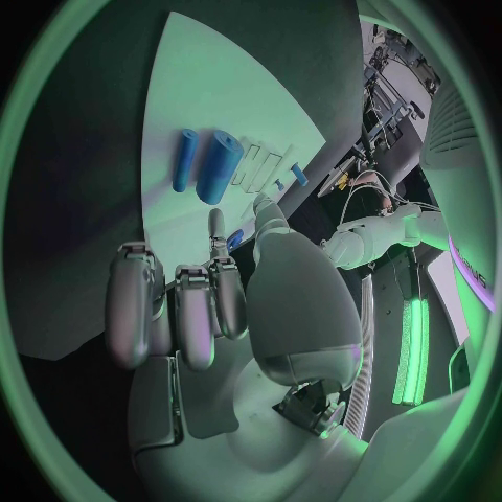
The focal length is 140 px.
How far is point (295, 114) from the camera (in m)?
0.159
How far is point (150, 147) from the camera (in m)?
0.086
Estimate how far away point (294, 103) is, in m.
0.140
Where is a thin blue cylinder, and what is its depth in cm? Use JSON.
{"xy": [184, 159], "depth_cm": 10.3}
